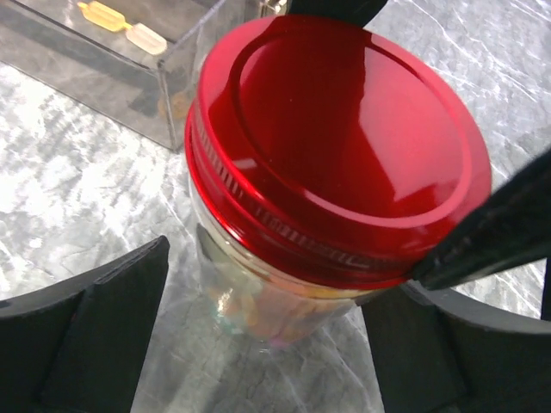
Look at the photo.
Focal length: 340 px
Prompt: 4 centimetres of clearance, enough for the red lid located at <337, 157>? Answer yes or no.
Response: no

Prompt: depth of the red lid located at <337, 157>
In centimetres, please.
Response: 5.9 centimetres

